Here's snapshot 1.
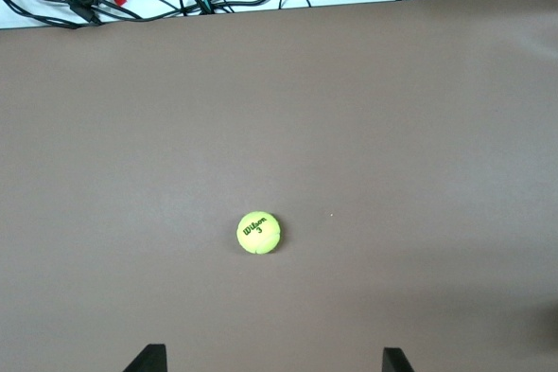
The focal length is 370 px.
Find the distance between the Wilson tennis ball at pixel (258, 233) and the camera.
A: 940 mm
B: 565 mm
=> B
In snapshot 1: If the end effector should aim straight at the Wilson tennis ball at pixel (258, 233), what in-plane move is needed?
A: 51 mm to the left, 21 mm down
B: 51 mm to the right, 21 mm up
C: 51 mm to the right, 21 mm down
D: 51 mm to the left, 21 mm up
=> D
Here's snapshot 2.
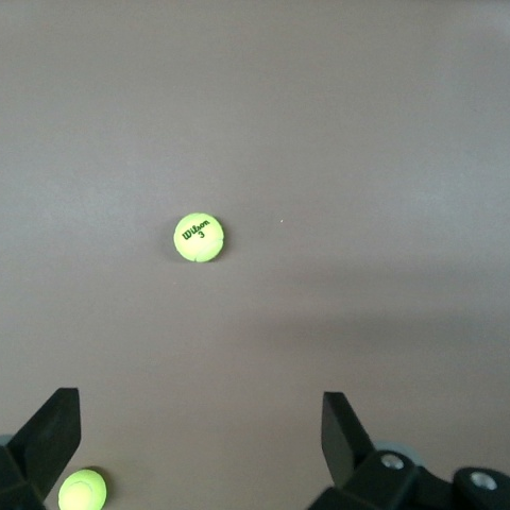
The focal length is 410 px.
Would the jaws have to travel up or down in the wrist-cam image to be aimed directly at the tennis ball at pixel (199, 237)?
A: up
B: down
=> A
